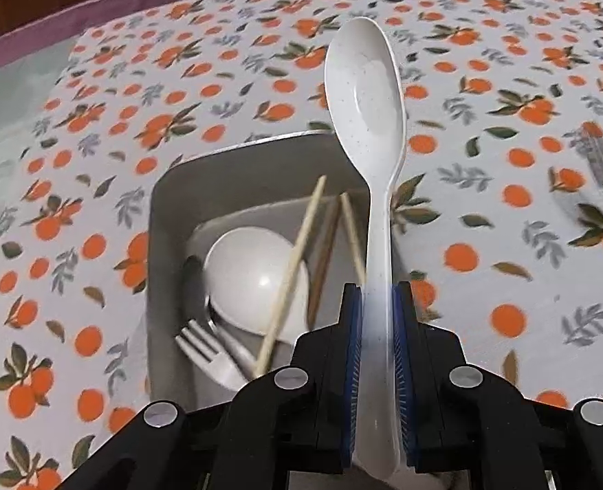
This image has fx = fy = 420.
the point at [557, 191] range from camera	26 centimeters
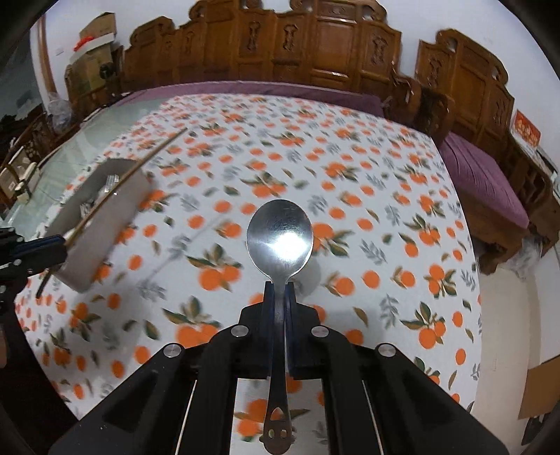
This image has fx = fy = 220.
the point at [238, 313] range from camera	20 centimeters
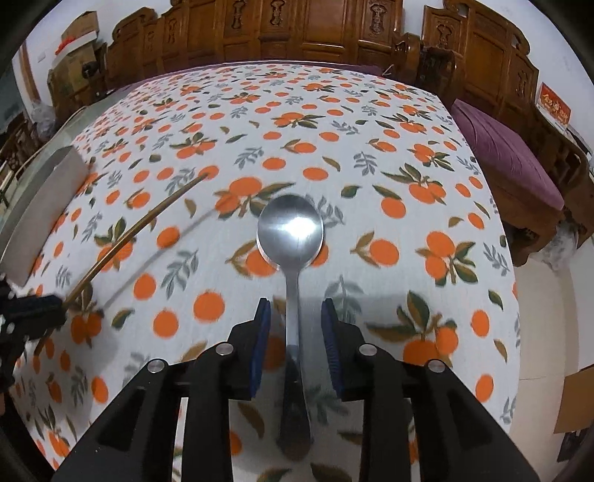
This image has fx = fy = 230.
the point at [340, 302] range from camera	13 centimeters
